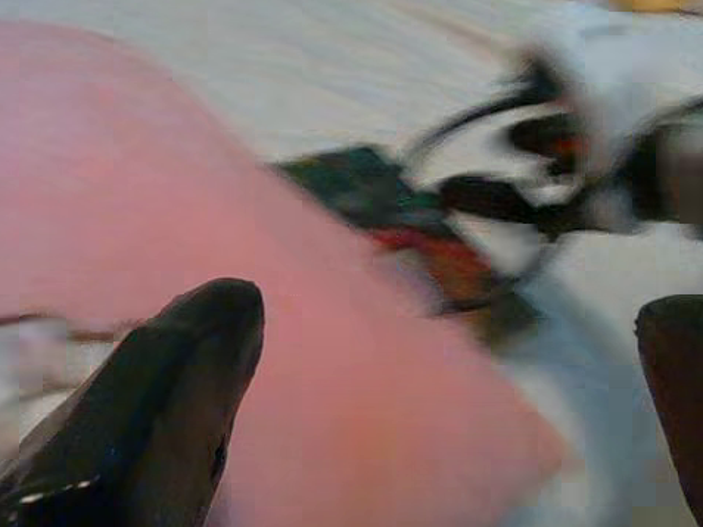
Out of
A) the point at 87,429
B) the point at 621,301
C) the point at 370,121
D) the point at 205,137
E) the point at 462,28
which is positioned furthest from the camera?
the point at 462,28

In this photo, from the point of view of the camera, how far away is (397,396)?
0.179 m

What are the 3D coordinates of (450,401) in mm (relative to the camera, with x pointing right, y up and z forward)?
(32, -44, 193)

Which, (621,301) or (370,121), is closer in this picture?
(621,301)

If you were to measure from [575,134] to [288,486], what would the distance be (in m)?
0.192

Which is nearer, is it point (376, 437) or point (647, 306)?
point (647, 306)

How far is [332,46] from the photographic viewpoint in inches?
22.40

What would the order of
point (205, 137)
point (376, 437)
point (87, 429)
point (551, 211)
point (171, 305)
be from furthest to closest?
1. point (551, 211)
2. point (205, 137)
3. point (376, 437)
4. point (171, 305)
5. point (87, 429)

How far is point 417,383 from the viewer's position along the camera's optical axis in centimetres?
18.8

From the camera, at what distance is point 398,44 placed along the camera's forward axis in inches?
23.01

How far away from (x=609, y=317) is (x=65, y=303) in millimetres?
309

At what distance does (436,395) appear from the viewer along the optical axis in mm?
191

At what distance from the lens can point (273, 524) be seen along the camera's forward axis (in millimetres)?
147

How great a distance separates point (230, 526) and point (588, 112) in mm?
205

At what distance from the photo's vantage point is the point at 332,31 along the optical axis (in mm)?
589

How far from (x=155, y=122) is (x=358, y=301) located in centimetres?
10.6

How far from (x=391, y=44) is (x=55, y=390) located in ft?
1.682

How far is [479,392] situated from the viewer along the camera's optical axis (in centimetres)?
20.9

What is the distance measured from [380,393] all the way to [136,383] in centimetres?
11.5

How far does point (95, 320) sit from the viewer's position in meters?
0.160

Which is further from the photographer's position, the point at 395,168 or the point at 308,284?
the point at 395,168

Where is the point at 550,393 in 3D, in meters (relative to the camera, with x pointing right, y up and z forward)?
(0.109, -0.072, 0.325)

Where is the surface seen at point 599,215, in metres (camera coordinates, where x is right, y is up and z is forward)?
(0.114, 0.022, 0.268)
